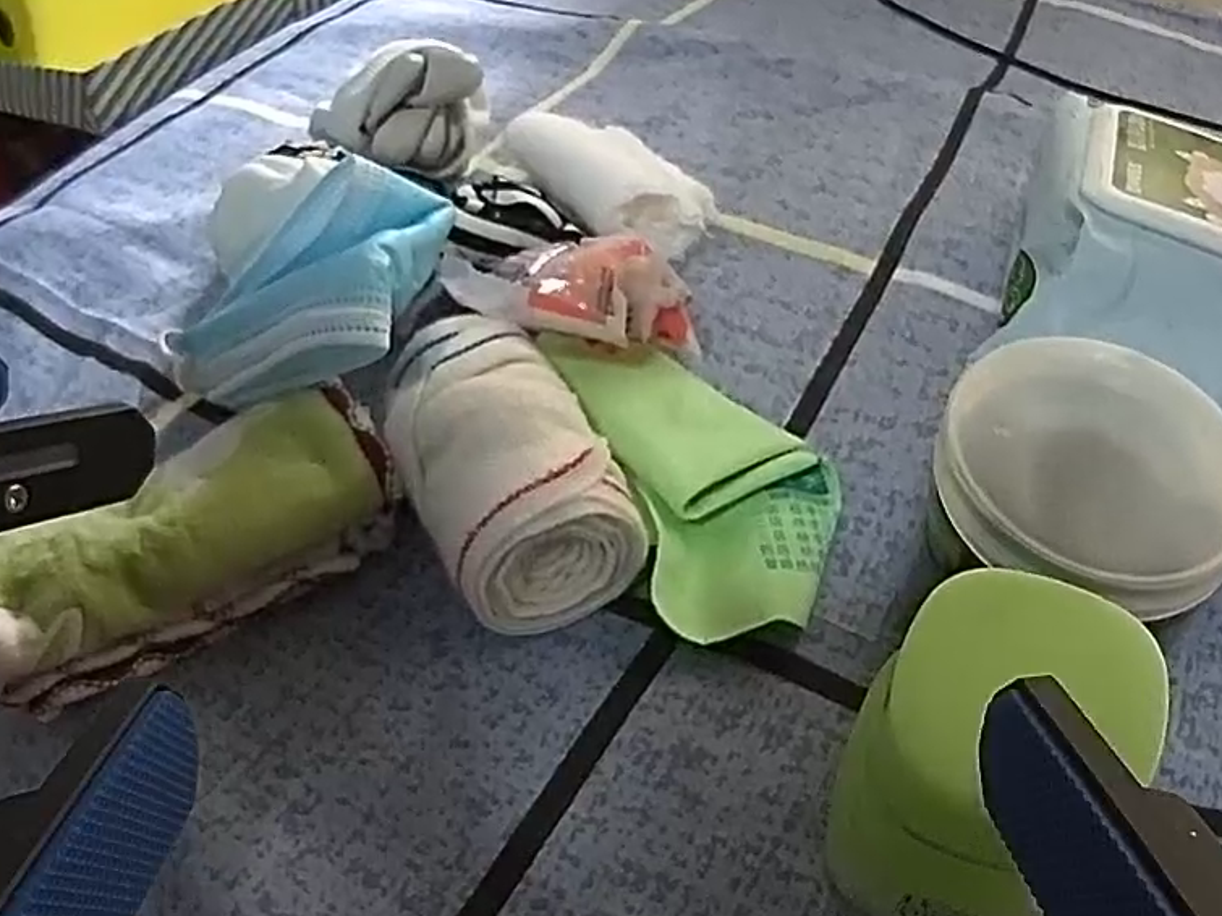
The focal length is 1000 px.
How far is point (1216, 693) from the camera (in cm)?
19.5
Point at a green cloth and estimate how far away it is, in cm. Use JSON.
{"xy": [742, 500], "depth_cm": 24.3}
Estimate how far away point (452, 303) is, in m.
0.282
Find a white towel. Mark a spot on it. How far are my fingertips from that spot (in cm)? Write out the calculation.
Where the fingertips would meet: at (590, 680), depth ≈ 12.9 cm
White towel: at (525, 507), depth ≈ 20.2 cm
Forward = object depth − fingertip depth = 20.2 − 12.9 = 7.3 cm
Right of the fingertips ≈ -1.3 cm
Down from the fingertips ≈ -1.6 cm
Total distance = √(forward² + right² + down²) = √(7.3² + (-1.3)² + (-1.6)²) = 7.6 cm
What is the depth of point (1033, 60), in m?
0.462
